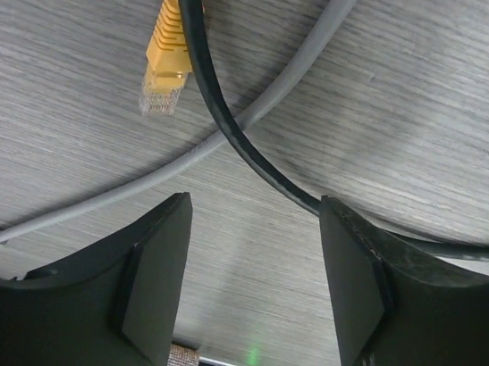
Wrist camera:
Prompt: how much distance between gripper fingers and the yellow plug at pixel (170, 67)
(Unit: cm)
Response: About 5.9cm.

